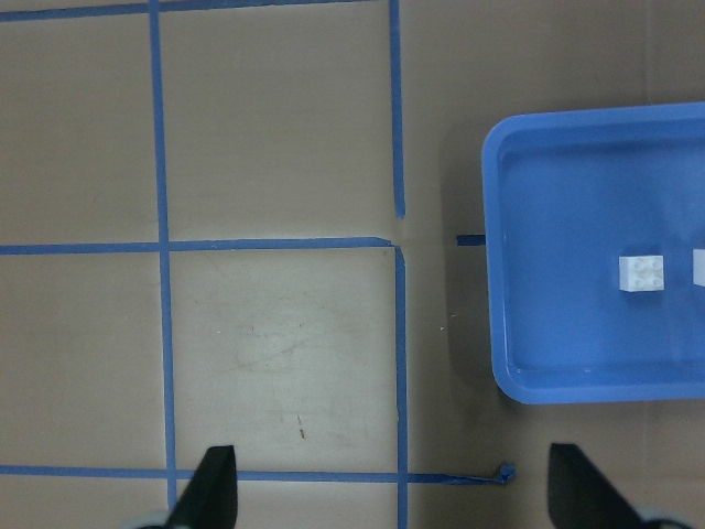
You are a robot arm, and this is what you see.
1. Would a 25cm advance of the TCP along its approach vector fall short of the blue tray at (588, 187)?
Yes.
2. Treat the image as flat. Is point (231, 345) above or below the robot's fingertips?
Above.
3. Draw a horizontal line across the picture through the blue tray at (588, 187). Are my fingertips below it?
Yes.
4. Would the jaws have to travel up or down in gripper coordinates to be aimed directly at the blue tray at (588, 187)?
Up.
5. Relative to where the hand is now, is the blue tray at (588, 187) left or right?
Right.
